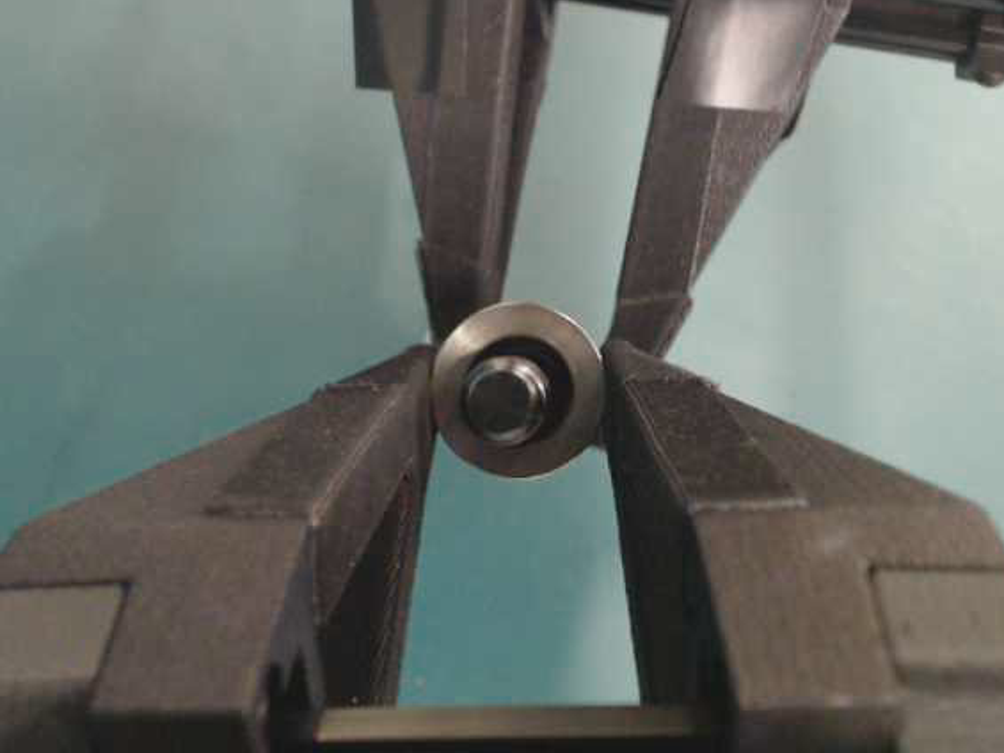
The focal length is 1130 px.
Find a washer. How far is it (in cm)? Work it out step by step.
Position in the image: (517, 457)
Opposite edges: (517, 302), (517, 476)
Apparent span = 476 - 302 = 174 px
Actual span: about 2.3 cm
Distance from the camera = focal length * actual span / apparent span = 1130 * 2.3 / 174 = 14.9 cm
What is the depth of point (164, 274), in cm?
24.2
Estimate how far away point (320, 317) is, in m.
0.244
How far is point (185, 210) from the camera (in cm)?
25.0
